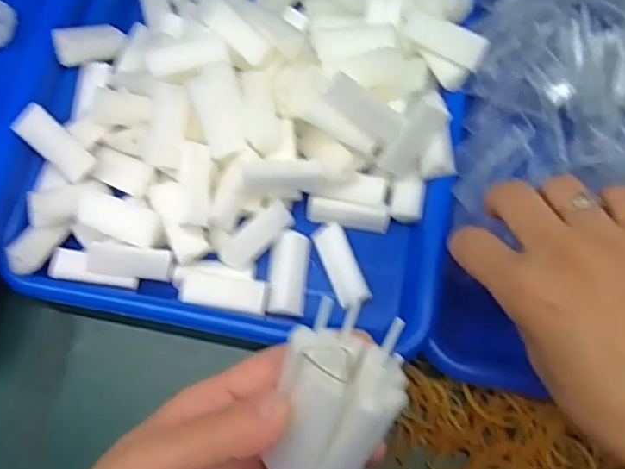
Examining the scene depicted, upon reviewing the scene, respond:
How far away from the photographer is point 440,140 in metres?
0.320

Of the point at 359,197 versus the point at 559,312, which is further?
the point at 359,197

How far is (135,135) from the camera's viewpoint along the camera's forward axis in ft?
1.065

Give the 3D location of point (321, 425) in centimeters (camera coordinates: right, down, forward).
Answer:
(0.3, 7.0, 22.0)

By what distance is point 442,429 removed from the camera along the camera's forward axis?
1.028 ft

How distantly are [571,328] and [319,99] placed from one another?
16.9 cm

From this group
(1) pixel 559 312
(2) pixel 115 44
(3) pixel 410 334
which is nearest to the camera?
(1) pixel 559 312

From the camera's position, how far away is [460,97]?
0.349 metres

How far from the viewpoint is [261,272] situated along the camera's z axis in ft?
1.116

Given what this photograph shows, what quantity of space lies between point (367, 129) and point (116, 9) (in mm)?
206

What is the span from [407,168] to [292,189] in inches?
2.63

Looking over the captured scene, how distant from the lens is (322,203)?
33.9 cm

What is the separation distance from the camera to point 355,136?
1.081ft

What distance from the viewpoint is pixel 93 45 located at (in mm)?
363

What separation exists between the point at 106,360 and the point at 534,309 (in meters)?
0.235

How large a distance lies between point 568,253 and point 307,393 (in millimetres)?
117

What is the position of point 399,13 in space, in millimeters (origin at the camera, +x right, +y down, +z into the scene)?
(51, -130, 343)

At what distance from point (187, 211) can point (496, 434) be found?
0.198m

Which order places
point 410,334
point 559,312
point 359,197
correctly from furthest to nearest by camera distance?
1. point 359,197
2. point 410,334
3. point 559,312

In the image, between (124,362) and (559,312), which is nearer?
(559,312)

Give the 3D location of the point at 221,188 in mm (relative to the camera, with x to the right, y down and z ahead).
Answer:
(-51, -26, 326)

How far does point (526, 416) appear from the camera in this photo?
31.3 centimetres

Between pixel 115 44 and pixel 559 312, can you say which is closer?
pixel 559 312
